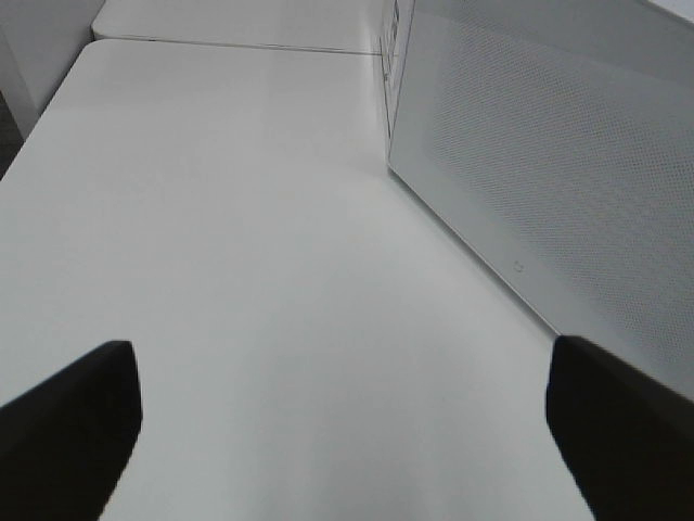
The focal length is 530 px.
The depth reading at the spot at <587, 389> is 10.5 cm.
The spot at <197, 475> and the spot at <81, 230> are 23.7 cm apart.
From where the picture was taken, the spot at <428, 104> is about 44.4 cm away.
